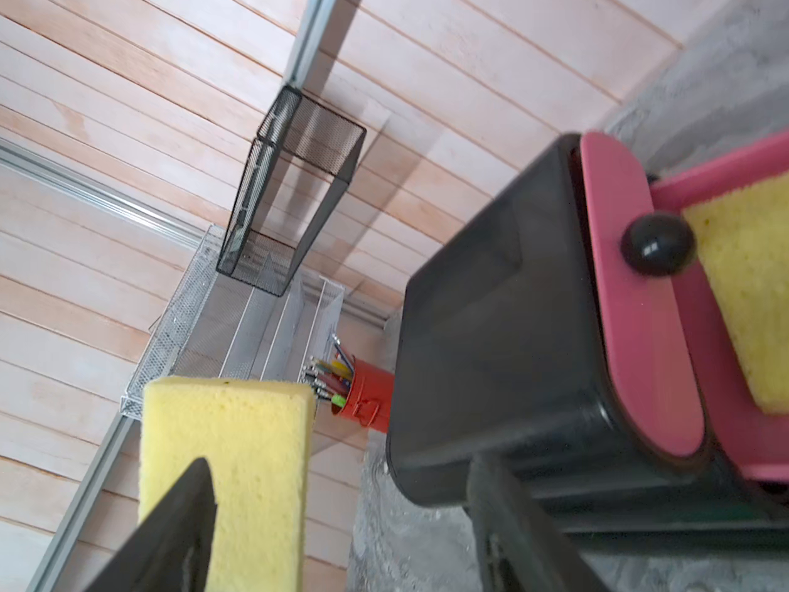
1. Suppose the black knob slid a tiny bit right within the picture. Would its on-screen distance from the yellow sponge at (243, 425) grow?
yes
2. In this frame rotated by 180 degrees, is the yellow sponge to the right or left of the black knob?
right
3. Which is safer from a crop that removes the bottom part of the photo, the yellow sponge or the black knob?
the black knob
